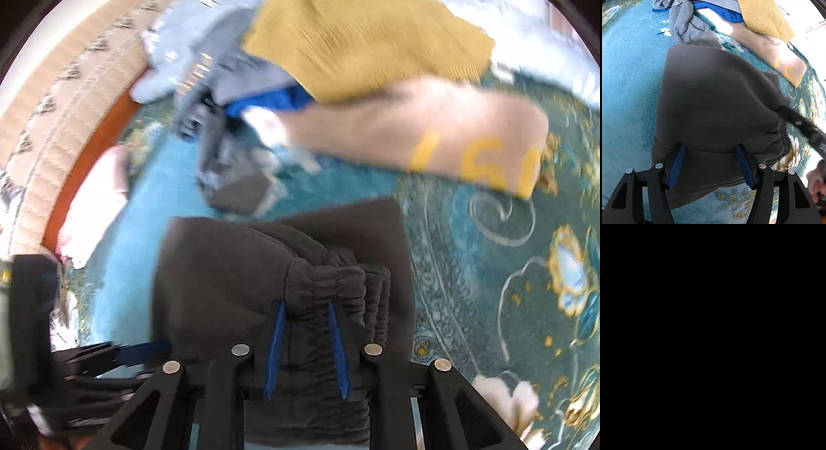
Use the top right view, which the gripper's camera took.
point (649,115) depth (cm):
14
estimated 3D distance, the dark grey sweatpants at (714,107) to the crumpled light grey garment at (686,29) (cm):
16
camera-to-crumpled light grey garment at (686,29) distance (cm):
15
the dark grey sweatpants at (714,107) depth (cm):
11
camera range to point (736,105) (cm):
12
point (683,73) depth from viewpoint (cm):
10
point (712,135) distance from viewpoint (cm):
11
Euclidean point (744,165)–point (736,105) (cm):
6
